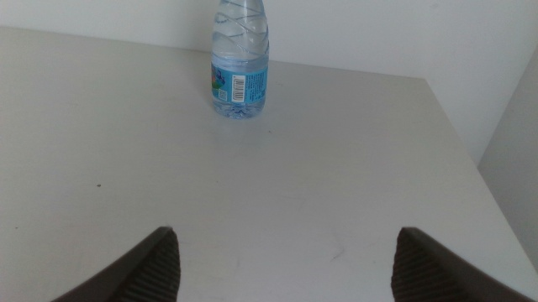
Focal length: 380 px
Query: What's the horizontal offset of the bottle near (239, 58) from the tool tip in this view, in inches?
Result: left 1.5
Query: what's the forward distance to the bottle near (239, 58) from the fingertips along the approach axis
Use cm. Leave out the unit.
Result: 31.1
